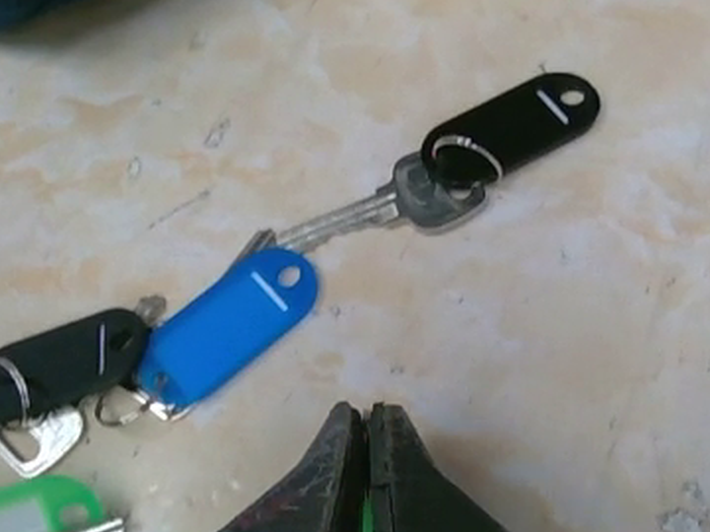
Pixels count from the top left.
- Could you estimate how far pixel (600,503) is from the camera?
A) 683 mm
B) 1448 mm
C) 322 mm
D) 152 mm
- D)
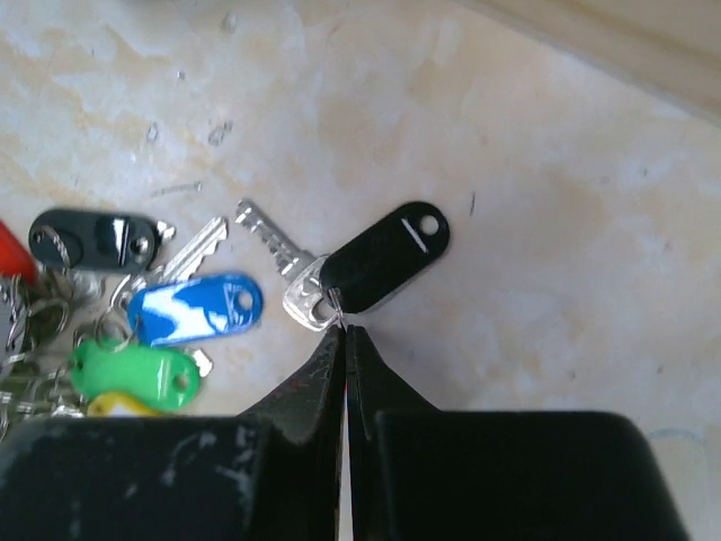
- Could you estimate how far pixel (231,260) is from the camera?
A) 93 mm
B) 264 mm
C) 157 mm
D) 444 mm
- C)
